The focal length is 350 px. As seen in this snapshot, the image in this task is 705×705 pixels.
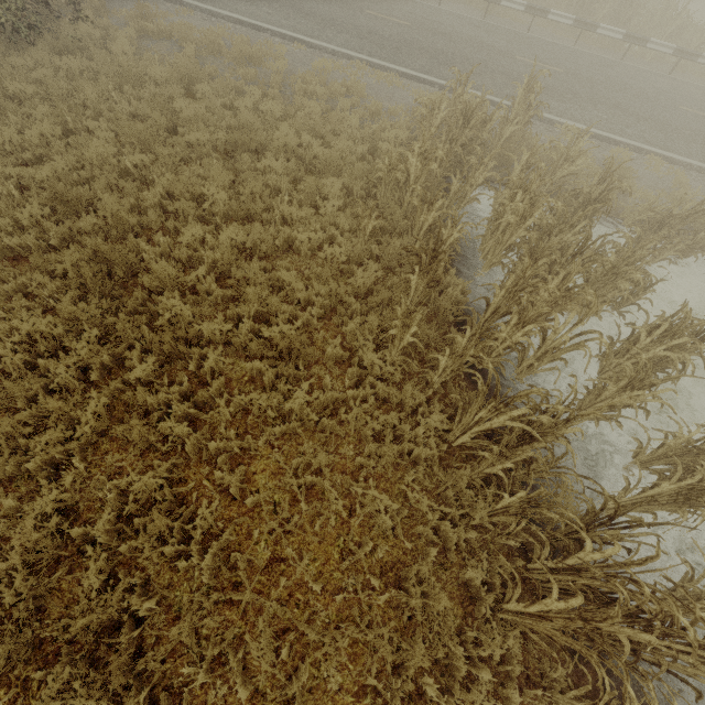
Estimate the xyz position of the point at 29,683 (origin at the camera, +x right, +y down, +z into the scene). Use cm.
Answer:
(-314, 322, 343)

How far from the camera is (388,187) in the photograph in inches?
293

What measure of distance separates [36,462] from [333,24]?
1537 centimetres

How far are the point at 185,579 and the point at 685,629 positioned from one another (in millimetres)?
4901

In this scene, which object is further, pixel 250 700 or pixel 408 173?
pixel 408 173

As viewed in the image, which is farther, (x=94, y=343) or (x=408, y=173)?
(x=408, y=173)

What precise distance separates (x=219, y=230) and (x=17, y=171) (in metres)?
4.07

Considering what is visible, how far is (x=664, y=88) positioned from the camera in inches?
513

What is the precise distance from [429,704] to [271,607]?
1.90 m

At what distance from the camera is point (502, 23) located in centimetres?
1555

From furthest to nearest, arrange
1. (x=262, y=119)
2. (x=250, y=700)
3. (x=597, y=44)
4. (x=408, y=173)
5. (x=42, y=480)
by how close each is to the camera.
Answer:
(x=597, y=44) → (x=262, y=119) → (x=408, y=173) → (x=42, y=480) → (x=250, y=700)

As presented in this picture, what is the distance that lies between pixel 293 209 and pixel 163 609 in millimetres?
6346

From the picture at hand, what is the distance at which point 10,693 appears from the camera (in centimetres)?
331

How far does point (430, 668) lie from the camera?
3867 mm

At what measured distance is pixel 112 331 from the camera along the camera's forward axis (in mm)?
5336

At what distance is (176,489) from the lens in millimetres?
4332

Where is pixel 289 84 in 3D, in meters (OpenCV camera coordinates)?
(-1.81, -7.65, 10.05)

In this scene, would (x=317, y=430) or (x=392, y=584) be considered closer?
(x=392, y=584)

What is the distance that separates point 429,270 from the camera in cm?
576

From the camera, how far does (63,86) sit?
8.23 metres

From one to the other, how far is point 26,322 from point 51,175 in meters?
3.27

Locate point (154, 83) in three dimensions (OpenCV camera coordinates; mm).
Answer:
(-5136, -6996, 9156)

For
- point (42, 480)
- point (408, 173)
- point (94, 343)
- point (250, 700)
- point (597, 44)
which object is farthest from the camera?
point (597, 44)
